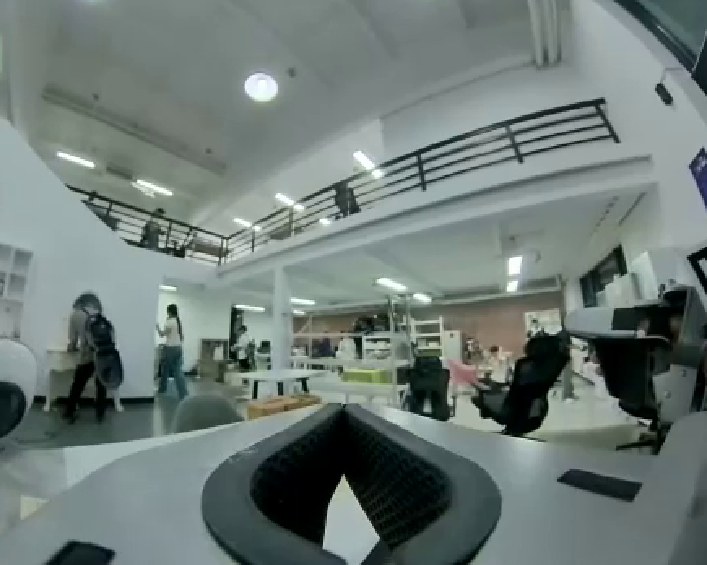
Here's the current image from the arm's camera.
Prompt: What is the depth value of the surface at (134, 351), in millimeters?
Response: about 2822 mm

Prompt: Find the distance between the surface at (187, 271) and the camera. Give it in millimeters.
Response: about 5178 mm

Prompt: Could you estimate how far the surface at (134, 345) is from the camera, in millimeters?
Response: about 2841 mm

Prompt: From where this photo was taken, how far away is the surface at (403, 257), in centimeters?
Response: about 479.4 cm

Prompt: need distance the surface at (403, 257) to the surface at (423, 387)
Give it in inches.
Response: about 107.0 in

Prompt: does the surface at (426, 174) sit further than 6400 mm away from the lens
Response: nope

